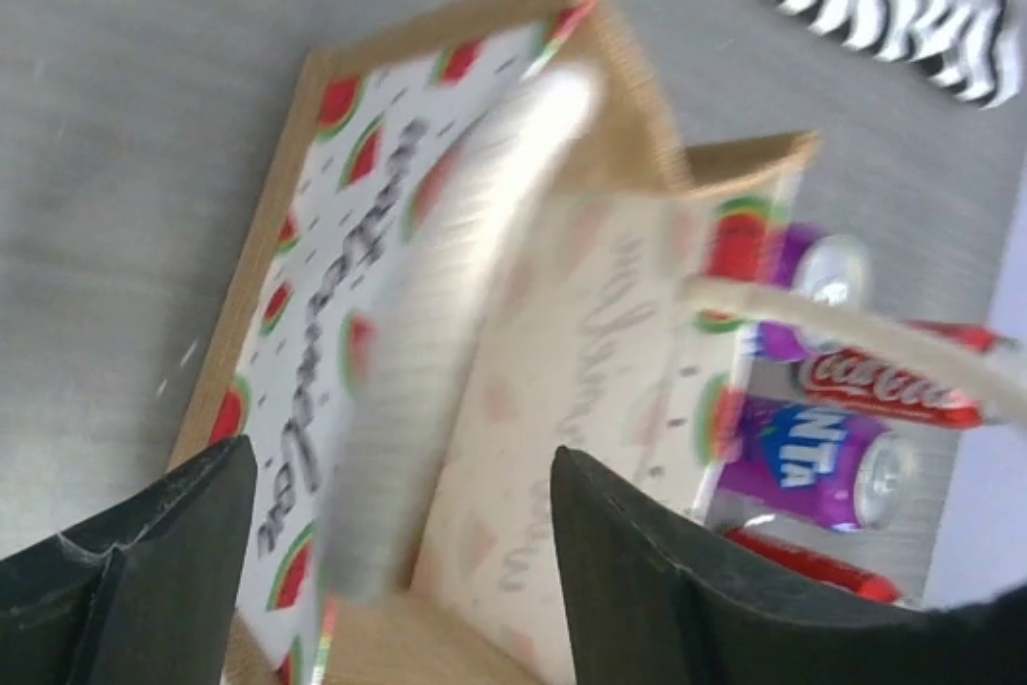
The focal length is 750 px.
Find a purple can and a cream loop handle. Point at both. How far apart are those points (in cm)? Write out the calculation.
Purple can: pixel (824, 464), depth ≈ 38.3 cm
Cream loop handle: pixel (926, 355), depth ≈ 19.1 cm
Gap in the image plane ≈ 9.5 cm
Depth gap = 38.3 − 19.1 = 19.2 cm
Distance = √(gap in the image plane² + depth gap²) = √(9.5² + 19.2²) = 21.4 cm
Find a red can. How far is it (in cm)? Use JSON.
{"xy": [849, 378], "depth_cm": 48.6}
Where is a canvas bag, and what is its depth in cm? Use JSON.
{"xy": [414, 672], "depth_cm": 25.2}
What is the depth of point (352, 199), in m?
0.274
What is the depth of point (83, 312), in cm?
28.3
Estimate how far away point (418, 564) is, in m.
0.369
